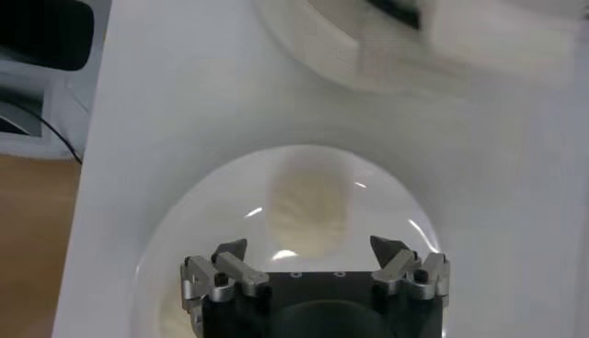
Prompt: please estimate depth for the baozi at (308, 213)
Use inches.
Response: 12

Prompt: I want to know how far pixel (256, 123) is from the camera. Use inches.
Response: 12

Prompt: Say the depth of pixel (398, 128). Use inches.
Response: 14

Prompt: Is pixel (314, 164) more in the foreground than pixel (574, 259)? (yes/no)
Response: Yes.

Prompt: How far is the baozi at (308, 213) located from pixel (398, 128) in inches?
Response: 6

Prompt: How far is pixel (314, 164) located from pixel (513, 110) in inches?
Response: 11

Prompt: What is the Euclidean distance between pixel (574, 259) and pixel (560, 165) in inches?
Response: 5

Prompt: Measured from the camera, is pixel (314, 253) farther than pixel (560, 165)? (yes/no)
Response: No.

